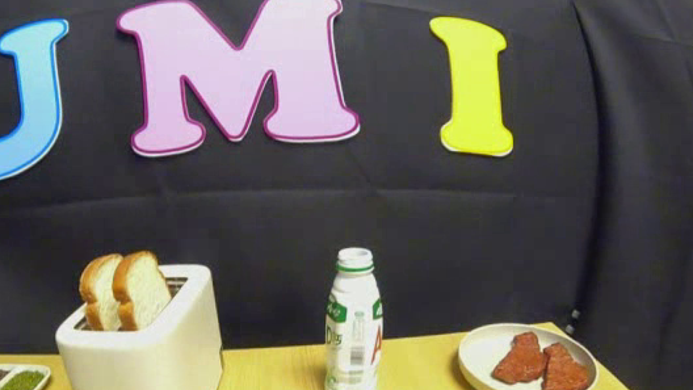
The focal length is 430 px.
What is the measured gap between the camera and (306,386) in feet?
1.61

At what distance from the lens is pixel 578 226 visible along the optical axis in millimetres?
861

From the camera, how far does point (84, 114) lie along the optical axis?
0.58 meters

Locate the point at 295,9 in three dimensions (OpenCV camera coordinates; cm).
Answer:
(-5.7, -37.3, 67.1)

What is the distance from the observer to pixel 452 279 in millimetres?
779

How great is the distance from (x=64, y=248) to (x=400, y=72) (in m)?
0.67

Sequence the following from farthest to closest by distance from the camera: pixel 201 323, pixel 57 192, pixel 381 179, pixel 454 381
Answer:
1. pixel 381 179
2. pixel 57 192
3. pixel 454 381
4. pixel 201 323

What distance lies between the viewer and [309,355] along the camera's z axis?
580 millimetres

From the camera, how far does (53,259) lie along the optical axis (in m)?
0.57

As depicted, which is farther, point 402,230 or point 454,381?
point 402,230

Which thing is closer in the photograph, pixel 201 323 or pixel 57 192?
pixel 201 323

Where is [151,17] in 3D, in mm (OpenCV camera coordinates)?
(-283, -361, 599)

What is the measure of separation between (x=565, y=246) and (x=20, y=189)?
42.34 inches

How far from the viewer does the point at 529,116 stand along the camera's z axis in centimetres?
80.7

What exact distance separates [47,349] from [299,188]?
56.2 centimetres

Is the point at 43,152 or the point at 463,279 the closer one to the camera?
the point at 43,152

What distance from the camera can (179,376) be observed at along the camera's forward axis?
1.104ft

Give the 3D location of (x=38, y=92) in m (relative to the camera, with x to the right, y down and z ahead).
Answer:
(-0.471, -0.233, 0.545)

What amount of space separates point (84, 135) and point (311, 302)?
0.50 meters

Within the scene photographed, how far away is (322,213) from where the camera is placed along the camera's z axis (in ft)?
2.30

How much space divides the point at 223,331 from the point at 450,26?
0.79 m

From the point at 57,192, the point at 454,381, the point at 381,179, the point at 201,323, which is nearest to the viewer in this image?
the point at 201,323

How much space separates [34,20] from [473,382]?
0.92 m
